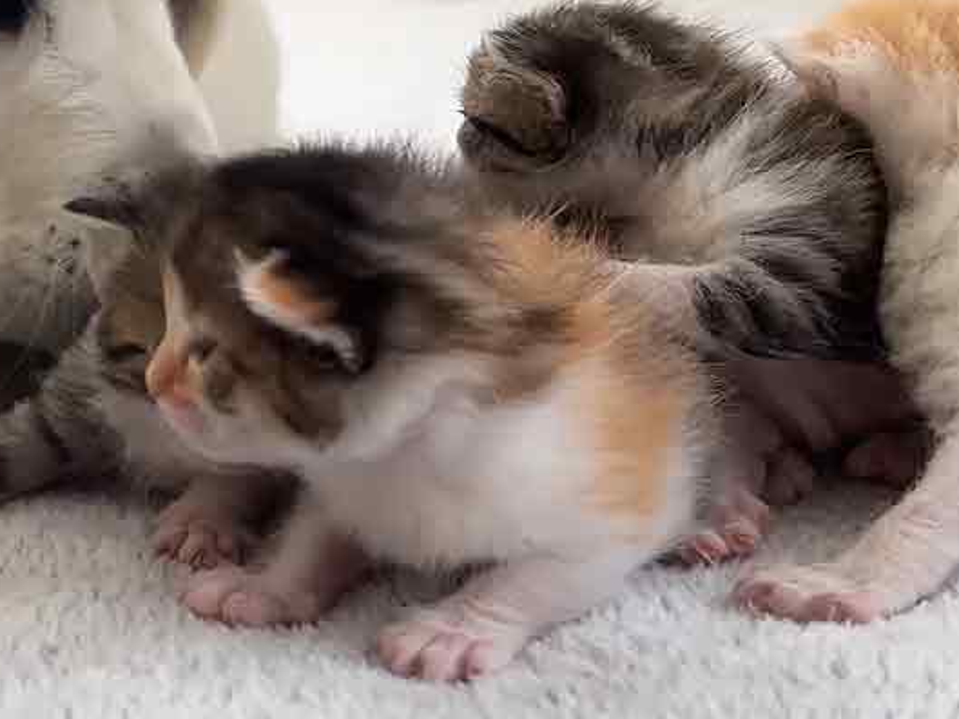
1. Tell me the distance from the camera to the orange and white kitten at pixel (425, 395). [inches]
Approximately 17.1 inches.
